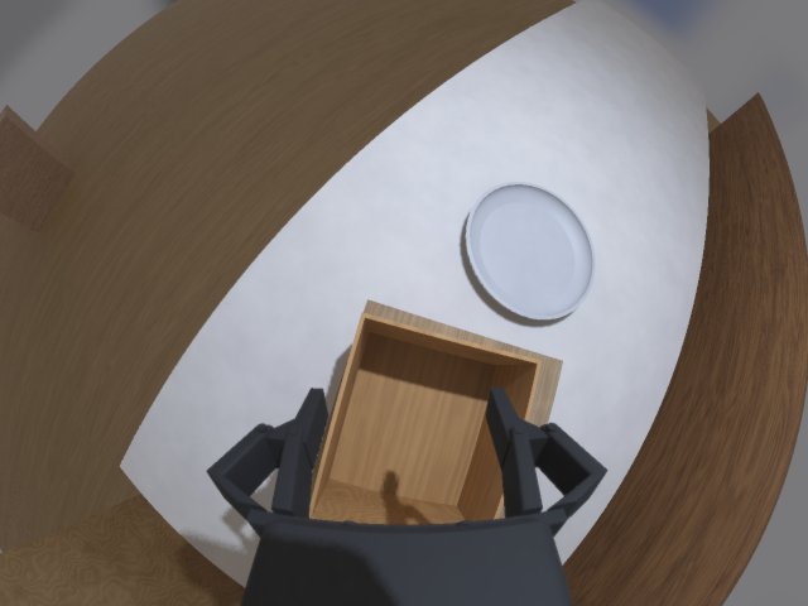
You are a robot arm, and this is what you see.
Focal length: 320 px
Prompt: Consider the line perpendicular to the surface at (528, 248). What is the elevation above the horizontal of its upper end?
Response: 90 degrees.

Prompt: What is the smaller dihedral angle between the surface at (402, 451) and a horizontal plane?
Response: 0 degrees.

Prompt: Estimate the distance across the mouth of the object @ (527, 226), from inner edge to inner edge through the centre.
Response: 17.8 centimeters.

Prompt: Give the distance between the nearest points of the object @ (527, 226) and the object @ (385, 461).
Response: 5.8 centimeters.

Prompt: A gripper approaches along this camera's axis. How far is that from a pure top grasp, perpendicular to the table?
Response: 12 degrees.

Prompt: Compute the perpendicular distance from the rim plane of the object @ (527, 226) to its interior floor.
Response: 1.9 centimeters.

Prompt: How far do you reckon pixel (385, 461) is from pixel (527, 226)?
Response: 34.1 centimeters.

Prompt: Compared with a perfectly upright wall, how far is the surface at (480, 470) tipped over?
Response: 0 degrees.

